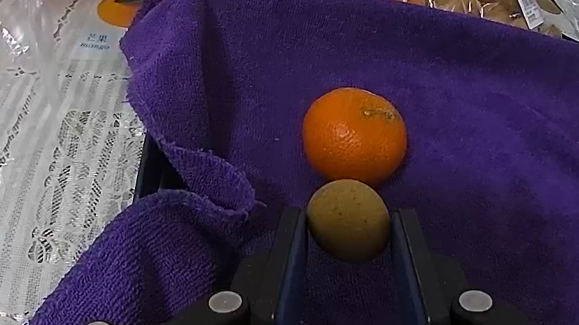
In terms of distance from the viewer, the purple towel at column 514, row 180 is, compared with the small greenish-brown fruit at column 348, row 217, farther.
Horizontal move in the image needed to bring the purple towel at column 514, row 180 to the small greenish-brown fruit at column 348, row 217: left.
